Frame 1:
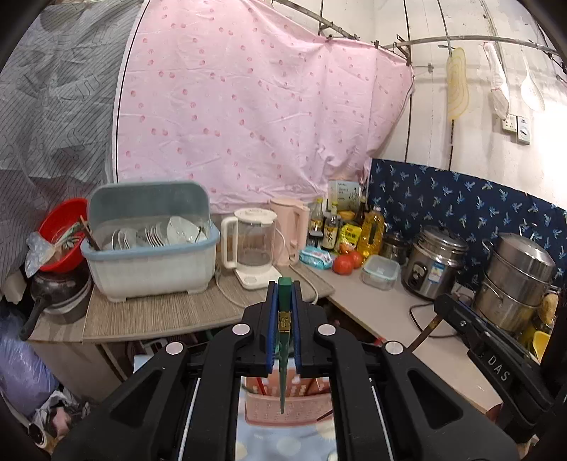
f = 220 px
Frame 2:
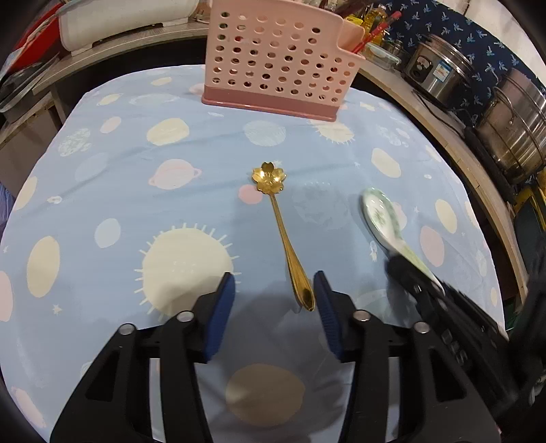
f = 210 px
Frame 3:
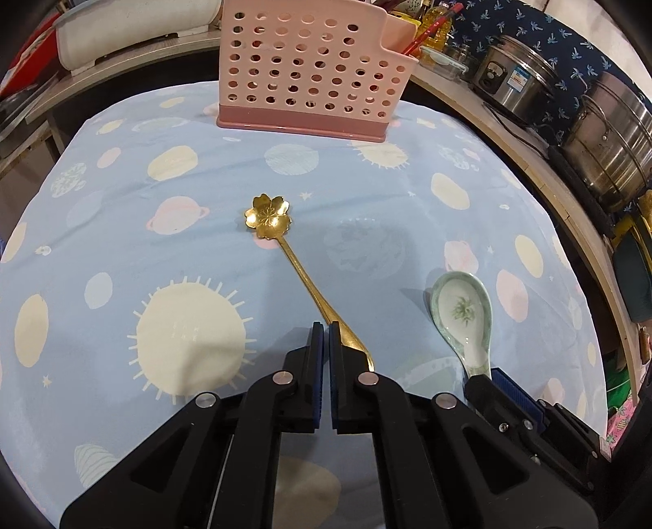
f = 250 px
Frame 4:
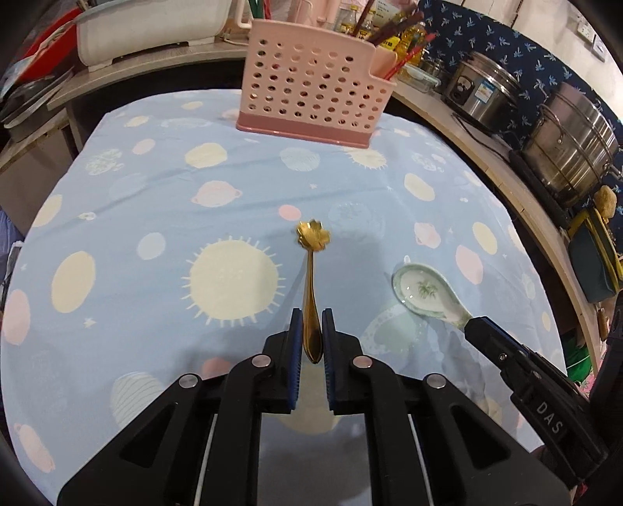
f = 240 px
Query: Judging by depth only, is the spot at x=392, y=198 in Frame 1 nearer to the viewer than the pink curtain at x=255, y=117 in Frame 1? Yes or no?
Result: no
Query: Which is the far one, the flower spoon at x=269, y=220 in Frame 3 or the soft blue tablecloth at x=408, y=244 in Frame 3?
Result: The soft blue tablecloth is further.
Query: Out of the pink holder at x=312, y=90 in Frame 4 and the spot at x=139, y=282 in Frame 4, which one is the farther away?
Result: the pink holder at x=312, y=90 in Frame 4
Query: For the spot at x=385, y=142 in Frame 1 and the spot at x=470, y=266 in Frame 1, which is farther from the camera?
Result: The spot at x=385, y=142 in Frame 1 lies farther out.
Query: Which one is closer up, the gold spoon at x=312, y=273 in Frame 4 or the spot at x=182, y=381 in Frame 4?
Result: The spot at x=182, y=381 in Frame 4 is in front.
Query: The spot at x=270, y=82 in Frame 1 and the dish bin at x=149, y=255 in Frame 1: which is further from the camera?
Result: Looks like the spot at x=270, y=82 in Frame 1.
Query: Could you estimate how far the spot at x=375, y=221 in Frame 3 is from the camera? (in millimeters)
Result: 178 mm, roughly.
